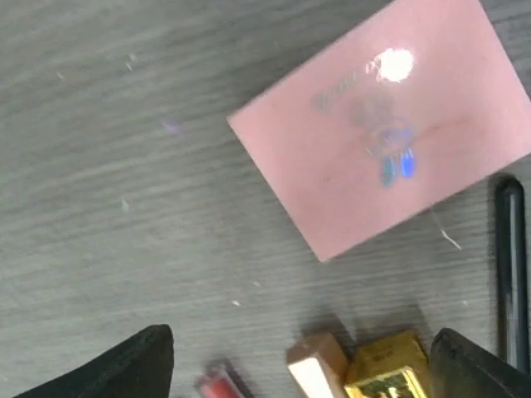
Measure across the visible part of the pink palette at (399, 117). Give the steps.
Real span ≈ 7.1 cm
Opposite edges: (278, 196), (503, 50)
Apparent span = √((503 - 278)² + (196 - 50)²) = 268 px
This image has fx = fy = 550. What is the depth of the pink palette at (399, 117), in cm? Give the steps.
Depth = focal length · real span / apparent span = 550 · 7.1 / 268 = 14.6 cm
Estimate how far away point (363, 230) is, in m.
0.163
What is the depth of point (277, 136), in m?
0.157
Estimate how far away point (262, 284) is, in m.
0.191
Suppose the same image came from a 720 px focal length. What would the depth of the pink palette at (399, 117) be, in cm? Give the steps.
Depth = focal length · real span / apparent span = 720 · 7.1 / 268 = 19.1 cm
